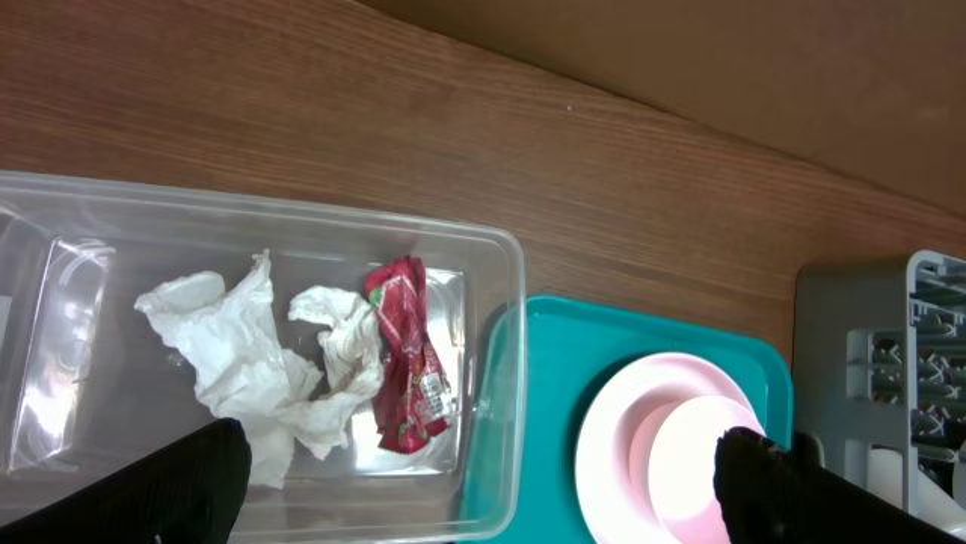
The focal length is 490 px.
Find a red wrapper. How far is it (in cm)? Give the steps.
Pixel: (411, 402)
Edges: (401, 259), (415, 450)
Apparent size = sqrt((415 - 401)^2 + (450 - 259)^2) = 192 px
Actual size ≈ 13.3 cm
Distance from the camera = focal length * actual size / apparent size = 490 * 13.3 / 192 = 33.9 cm
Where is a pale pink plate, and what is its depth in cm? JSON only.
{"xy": [666, 378], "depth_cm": 42.9}
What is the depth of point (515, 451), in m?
0.295
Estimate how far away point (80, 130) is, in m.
0.350
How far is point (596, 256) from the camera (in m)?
0.450
